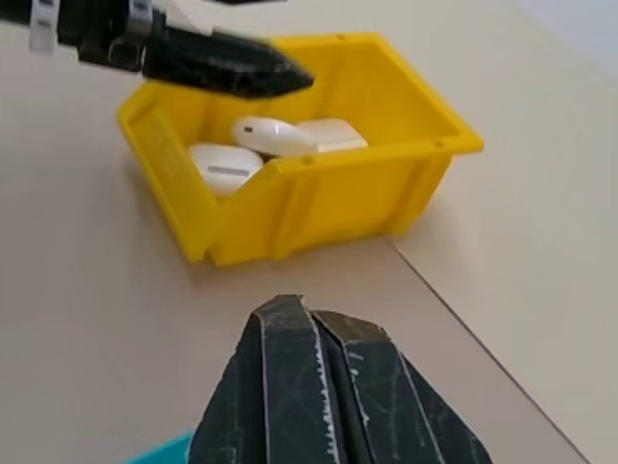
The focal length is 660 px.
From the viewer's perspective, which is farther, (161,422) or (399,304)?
(399,304)

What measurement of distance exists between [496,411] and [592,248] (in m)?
0.181

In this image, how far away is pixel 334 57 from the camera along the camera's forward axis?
1.459 feet

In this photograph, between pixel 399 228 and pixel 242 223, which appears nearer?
pixel 242 223

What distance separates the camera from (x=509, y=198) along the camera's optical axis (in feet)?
1.613

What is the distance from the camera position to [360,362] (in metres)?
0.072

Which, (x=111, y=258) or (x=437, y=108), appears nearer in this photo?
(x=111, y=258)

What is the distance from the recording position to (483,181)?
0.496 meters

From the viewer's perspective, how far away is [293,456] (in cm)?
5.9

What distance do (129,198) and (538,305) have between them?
0.844 ft

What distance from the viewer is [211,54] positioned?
31.4cm

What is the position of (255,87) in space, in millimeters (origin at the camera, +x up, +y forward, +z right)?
(72, 337, -27)

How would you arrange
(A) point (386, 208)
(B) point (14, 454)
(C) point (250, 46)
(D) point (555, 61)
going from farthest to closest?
(D) point (555, 61) → (A) point (386, 208) → (C) point (250, 46) → (B) point (14, 454)

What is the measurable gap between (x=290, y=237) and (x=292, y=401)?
0.307 meters

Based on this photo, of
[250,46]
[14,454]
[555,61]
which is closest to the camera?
[14,454]

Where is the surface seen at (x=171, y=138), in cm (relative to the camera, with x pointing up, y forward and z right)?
(5.2, 36.5, -7.6)

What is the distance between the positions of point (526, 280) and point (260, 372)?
389 mm

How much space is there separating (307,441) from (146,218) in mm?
323

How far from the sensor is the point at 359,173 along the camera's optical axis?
0.363 meters

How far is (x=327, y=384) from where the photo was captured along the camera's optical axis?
6.8 cm

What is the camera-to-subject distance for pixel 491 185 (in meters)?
0.497

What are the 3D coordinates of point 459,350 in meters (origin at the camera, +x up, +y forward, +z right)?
(-0.067, 0.372, 0.084)

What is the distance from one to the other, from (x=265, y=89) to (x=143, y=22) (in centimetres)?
7.5
